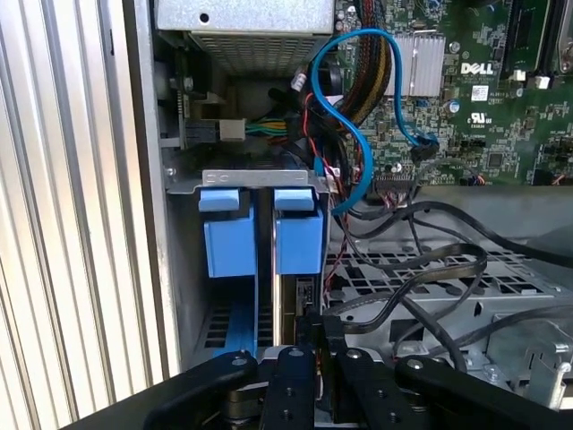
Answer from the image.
**What's the distance to the spot at (63,50) from the camera position? (in cm)**
That's 26.7 cm.

**Which has the lower depth value, the spot at (410,338) or the spot at (20,409)?**
The spot at (410,338).

**Which is nearer to the camera, would you say: the spot at (380,178) or the spot at (447,390)?**
The spot at (447,390) is nearer.

**Depth estimate for the spot at (474,76), please. (in cm)**
Its depth is about 27.2 cm.

